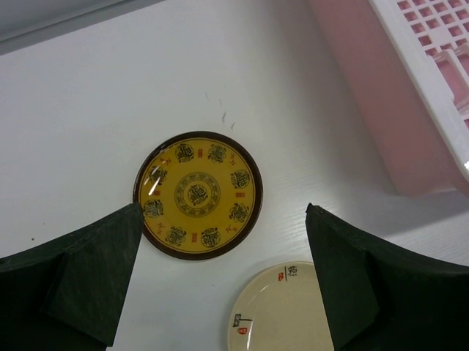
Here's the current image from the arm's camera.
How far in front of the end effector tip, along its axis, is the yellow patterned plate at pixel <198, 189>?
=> ~12.7 cm.
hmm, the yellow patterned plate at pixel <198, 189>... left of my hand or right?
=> Left.
